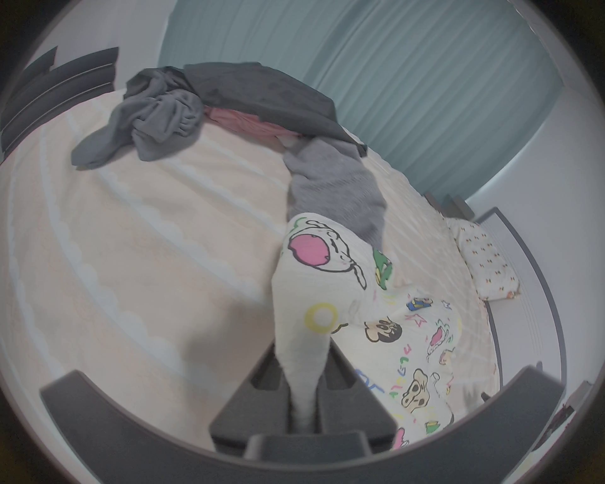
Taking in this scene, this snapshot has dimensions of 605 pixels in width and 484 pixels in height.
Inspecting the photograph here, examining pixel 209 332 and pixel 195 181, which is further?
pixel 195 181

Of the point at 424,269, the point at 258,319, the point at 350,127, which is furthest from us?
the point at 350,127

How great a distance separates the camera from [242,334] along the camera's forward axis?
0.358 ft

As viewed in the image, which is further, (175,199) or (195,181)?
(195,181)

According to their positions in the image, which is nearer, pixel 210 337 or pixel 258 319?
pixel 210 337

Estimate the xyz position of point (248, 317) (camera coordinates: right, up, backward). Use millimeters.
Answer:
(-42, -59, -119)

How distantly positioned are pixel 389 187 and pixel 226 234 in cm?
58.0

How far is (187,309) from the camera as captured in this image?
9.9cm

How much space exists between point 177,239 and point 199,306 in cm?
6.2

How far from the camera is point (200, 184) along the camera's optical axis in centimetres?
16.4

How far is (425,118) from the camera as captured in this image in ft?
2.809

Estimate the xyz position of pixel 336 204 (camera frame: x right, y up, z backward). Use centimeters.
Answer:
(3.4, 3.7, -15.4)

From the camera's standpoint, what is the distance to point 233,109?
0.685 feet

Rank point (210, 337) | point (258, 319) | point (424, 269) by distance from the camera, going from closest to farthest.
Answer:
1. point (210, 337)
2. point (258, 319)
3. point (424, 269)

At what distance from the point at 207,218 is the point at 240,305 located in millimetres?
90

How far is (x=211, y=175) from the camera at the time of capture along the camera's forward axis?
7.04 inches

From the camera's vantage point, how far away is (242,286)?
0.131 metres

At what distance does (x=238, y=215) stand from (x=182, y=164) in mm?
106

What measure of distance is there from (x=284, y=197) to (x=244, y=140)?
0.522 feet

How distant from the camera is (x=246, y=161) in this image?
8.93 inches

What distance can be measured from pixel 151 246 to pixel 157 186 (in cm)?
7.5

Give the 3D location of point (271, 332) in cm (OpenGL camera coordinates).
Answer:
(-2.4, -7.3, -12.1)

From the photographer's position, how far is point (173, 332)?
0.086m
